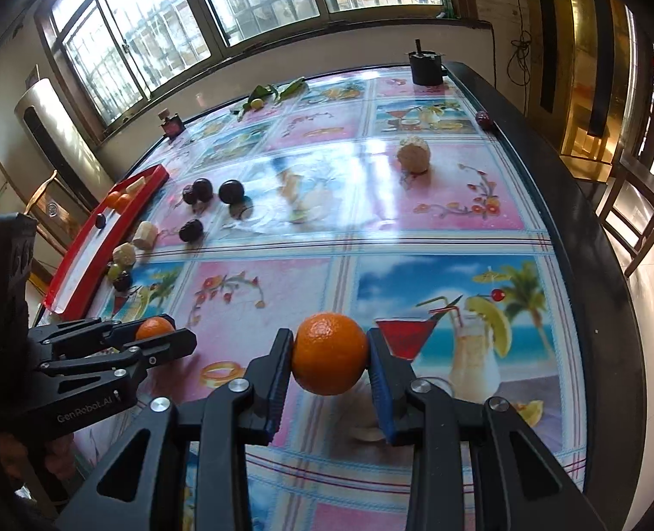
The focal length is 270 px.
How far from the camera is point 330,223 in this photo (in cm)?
20.4

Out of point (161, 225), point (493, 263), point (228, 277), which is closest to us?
point (493, 263)

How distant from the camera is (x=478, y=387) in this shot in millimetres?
107

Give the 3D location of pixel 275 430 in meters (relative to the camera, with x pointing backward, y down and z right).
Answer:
(-0.067, 0.049, -0.015)

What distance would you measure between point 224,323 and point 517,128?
0.358 m

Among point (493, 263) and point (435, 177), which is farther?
point (435, 177)

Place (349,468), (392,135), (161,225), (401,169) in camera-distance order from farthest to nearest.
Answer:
(161,225) → (392,135) → (401,169) → (349,468)

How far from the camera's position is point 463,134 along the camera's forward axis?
0.240 meters

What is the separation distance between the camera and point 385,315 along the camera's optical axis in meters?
0.147

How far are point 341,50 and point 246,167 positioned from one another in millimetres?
1074

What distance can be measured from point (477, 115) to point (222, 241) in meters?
0.309

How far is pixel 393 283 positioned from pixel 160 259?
0.775 feet

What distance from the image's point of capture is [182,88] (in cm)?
109.2

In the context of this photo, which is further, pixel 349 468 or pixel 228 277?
pixel 228 277

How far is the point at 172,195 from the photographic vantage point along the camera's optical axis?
32.9 cm

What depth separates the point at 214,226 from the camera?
0.812 ft

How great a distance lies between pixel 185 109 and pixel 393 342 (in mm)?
1681

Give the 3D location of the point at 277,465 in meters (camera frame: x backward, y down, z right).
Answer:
(-0.104, 0.100, -0.025)

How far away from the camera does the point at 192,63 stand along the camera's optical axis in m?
1.078

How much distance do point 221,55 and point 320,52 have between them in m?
0.586

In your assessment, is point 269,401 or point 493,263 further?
point 493,263

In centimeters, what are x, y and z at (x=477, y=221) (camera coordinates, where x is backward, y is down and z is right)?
(-16.8, -3.2, 10.8)

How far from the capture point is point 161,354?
12.8 cm
